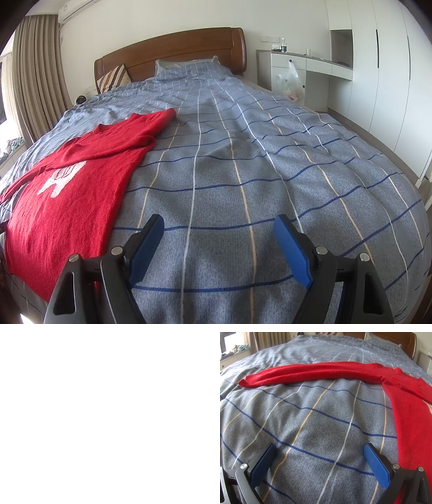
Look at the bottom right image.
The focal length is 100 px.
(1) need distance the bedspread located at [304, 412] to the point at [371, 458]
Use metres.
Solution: 0.09
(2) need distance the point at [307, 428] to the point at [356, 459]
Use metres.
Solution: 0.06
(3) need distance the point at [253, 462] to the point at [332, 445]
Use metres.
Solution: 0.07
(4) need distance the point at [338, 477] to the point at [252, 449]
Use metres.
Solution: 0.09
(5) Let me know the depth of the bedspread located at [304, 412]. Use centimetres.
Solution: 12
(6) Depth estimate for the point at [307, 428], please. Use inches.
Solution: 4
